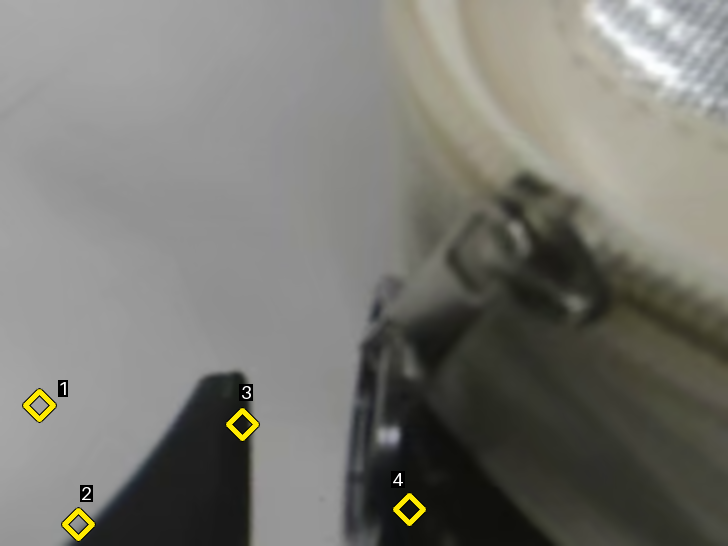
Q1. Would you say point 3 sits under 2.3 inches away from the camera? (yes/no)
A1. No.

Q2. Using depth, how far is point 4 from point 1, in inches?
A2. 5.8 inches.

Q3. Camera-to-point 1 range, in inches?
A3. 8.5 inches.

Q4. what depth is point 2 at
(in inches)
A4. 8.1 inches.

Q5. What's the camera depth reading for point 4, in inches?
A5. 3.6 inches.

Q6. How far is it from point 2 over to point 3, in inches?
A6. 4.7 inches.

